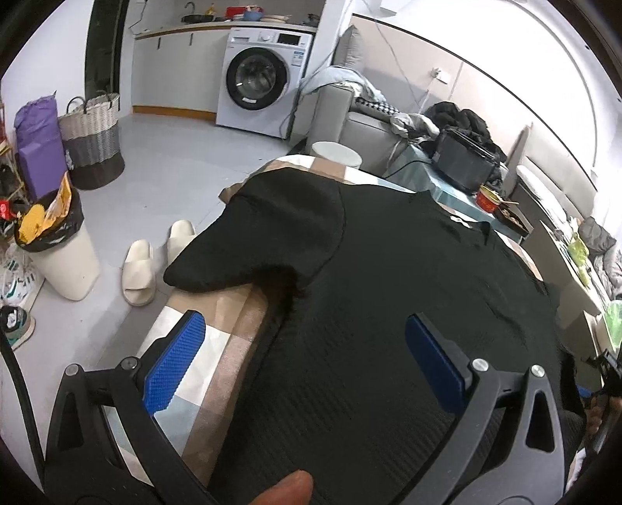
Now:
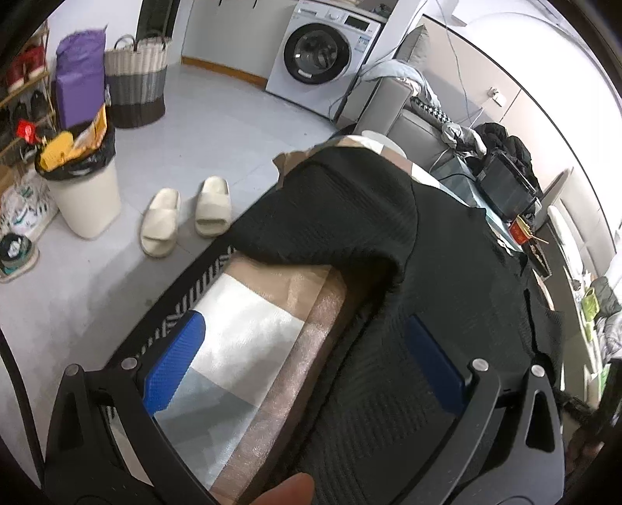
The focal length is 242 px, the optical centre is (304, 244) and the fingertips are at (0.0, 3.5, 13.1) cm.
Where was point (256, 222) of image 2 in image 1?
[185, 258]
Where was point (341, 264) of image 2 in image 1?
[260, 281]
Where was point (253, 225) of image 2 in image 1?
[182, 262]
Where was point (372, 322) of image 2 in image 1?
[285, 326]
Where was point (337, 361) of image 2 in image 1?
[256, 363]
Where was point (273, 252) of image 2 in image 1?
[197, 282]
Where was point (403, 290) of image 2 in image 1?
[317, 292]
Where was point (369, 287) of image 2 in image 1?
[281, 296]
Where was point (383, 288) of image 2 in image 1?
[290, 294]
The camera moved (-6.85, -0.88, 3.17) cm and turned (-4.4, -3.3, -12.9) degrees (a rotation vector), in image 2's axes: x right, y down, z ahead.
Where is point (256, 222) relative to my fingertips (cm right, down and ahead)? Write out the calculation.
Match in image 1: (185, 258)
Lens distortion: too large to triangulate
Depth ≈ 20.0 cm
Right of the camera ≈ -4.1 cm
Down from the camera ≈ -1.9 cm
From the fingertips = (right, down, depth) − fingertips = (-4.1, -1.9, 20.0) − (0.0, 3.5, 13.1) = (-4.1, -5.4, 6.9) cm
Is that point where the fingertips would close? no
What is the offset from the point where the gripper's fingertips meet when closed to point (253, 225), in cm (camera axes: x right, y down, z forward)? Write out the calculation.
Match in image 1: (182, 262)
Lens distortion: too large to triangulate
Depth ≈ 19.7 cm
Right of the camera ≈ -4.3 cm
Down from the camera ≈ -1.6 cm
From the fingertips = (right, down, depth) − fingertips = (-4.3, -1.6, 19.7) − (0.0, 3.5, 13.1) = (-4.3, -5.1, 6.6) cm
Is that point where the fingertips would close? no
